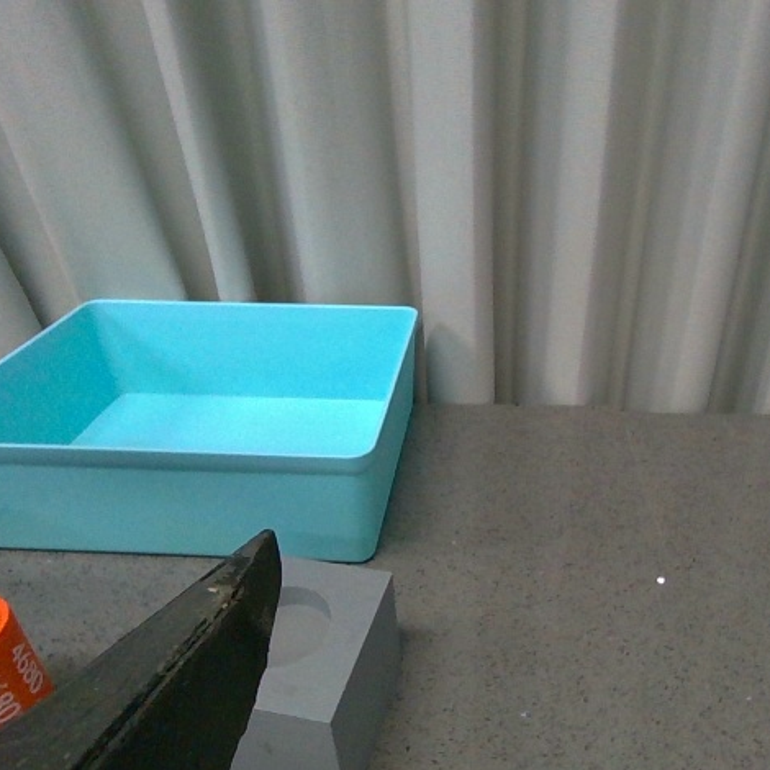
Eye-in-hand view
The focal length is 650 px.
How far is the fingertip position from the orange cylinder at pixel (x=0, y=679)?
0.336 metres
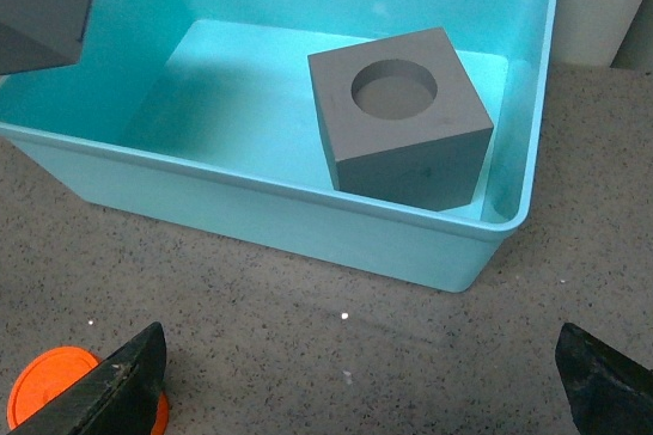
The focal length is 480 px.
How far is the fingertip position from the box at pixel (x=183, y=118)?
0.344 metres
